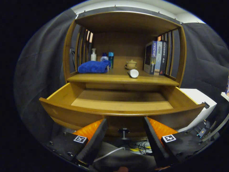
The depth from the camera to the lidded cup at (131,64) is 53.1 cm.
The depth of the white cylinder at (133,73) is 32.8 cm.
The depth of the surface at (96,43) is 57.4 cm.
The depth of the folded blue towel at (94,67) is 41.0 cm.
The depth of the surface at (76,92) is 38.1 cm.
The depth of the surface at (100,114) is 13.6 cm.
